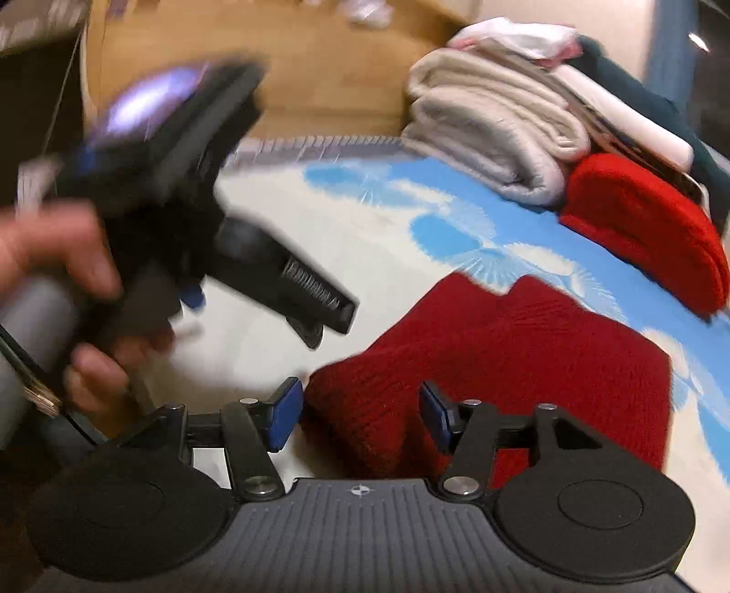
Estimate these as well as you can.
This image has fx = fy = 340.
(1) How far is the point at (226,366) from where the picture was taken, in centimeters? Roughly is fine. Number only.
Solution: 26
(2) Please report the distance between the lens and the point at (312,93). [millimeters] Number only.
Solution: 789
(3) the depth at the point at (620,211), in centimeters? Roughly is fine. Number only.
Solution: 66
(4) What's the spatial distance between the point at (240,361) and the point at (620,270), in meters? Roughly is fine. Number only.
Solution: 0.82
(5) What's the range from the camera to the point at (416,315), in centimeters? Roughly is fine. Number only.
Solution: 27
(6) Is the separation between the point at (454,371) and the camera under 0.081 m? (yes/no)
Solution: No
